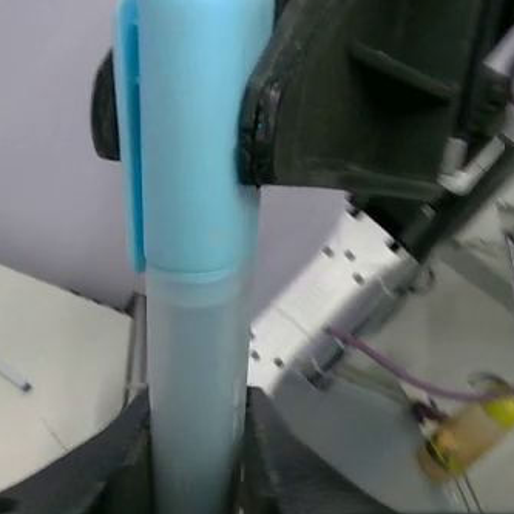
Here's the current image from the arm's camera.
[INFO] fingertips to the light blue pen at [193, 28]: 90 mm
